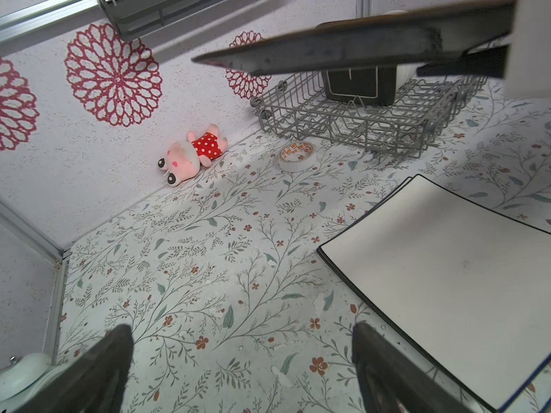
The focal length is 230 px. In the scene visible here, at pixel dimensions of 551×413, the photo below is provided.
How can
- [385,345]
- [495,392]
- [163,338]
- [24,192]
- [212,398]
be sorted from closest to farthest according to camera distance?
[385,345] → [495,392] → [212,398] → [163,338] → [24,192]

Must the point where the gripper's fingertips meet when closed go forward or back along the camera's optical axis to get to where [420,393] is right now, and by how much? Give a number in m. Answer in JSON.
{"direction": "back", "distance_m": 0.027}

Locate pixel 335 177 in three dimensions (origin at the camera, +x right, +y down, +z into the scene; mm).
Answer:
(125, -60, 522)

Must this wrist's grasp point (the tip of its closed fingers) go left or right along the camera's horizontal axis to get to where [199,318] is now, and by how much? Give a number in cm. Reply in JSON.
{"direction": "left", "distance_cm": 10.9}

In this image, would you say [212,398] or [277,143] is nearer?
[212,398]

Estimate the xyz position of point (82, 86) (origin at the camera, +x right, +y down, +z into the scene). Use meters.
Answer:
(-0.450, -0.263, 0.484)

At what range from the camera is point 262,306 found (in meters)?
0.353

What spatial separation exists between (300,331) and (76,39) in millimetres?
691

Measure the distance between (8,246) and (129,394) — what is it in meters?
0.472

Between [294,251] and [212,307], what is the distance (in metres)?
0.163

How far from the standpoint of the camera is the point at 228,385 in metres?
0.288

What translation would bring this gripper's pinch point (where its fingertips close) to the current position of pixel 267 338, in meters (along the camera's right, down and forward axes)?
(0.000, 0.119, 0.226)

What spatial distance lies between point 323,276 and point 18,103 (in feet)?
2.298

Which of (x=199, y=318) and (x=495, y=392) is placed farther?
(x=199, y=318)

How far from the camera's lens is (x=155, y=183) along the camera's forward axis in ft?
2.237

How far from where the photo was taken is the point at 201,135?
2.324 ft

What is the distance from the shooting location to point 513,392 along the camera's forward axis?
22.7cm

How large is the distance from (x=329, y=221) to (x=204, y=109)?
49.7 cm

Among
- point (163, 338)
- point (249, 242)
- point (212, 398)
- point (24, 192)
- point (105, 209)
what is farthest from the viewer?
point (105, 209)

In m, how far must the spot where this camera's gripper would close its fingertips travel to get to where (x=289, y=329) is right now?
0.255

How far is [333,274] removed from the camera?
36.6cm

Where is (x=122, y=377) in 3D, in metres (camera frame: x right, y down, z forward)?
(-0.056, 0.059, 0.079)

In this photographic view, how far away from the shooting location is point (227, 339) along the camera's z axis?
32.7 centimetres

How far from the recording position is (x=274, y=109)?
0.783m

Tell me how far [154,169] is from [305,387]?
2.081ft

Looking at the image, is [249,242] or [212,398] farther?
[249,242]

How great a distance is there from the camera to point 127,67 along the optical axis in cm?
52.2
